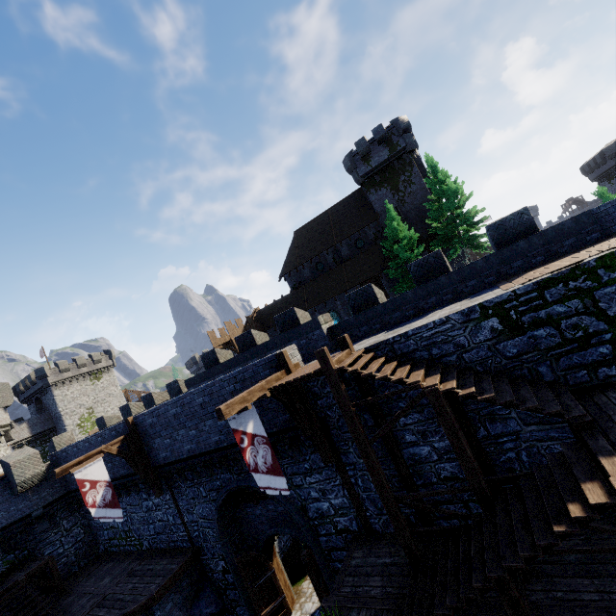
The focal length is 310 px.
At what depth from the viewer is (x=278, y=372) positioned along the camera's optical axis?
10227 millimetres

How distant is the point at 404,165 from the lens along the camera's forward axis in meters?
34.2

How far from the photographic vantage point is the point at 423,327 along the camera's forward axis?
29.2 ft

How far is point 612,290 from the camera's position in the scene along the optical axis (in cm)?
695

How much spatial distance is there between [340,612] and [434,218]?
2858cm

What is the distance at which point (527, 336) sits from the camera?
7789 millimetres

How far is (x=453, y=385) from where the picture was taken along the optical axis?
7109mm

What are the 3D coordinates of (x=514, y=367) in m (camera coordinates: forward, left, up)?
(8.01, -5.37, -1.54)

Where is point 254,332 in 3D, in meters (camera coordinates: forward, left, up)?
(16.72, 2.90, -1.33)

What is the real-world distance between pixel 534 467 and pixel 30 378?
64.1 metres

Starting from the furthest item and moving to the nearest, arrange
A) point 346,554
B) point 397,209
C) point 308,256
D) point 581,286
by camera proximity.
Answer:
point 308,256
point 397,209
point 346,554
point 581,286

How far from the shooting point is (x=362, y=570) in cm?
927

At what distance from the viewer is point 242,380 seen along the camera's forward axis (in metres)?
11.7

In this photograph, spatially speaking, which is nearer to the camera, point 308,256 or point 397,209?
point 397,209

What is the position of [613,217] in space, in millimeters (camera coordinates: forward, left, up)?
(9344, -9271, 2759)

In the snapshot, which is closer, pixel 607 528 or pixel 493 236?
pixel 607 528

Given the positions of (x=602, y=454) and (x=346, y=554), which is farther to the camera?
(x=346, y=554)

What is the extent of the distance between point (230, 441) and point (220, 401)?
164cm

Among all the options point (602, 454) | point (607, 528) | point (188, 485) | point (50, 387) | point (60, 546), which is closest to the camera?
point (602, 454)

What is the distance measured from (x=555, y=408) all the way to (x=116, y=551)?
78.9 ft

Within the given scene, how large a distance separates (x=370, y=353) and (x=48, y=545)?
22.8 meters

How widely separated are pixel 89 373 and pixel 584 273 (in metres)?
64.4

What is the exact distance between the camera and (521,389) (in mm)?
7281
